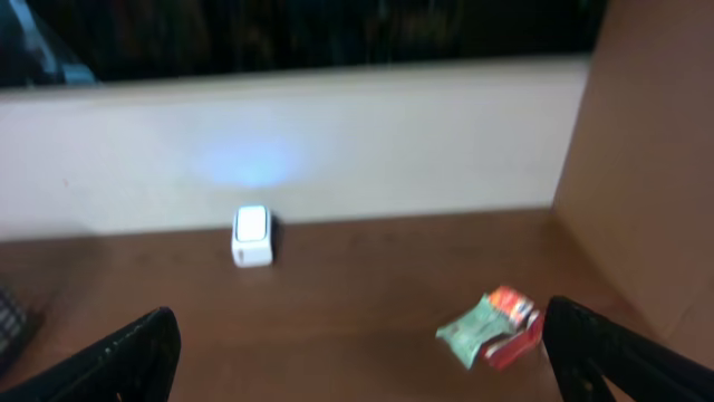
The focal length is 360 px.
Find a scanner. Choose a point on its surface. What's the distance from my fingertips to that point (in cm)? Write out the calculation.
Where the fingertips would meet: pixel (353, 332), depth ~ 9.5 cm
Scanner: pixel (251, 236), depth ~ 84.2 cm
Ahead = object depth - fingertip depth = 84.2 - 9.5 = 74.7 cm
Right of the fingertips ~ -23.7 cm
Down from the fingertips ~ 5.1 cm
Total distance = sqrt(ahead**2 + right**2 + down**2) = sqrt(74.7**2 + (-23.7)**2 + 5.1**2) = 78.5 cm
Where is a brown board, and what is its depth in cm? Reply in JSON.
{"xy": [658, 156], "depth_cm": 61.8}
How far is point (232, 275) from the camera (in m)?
0.840
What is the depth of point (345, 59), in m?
0.762
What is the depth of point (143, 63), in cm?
75.0
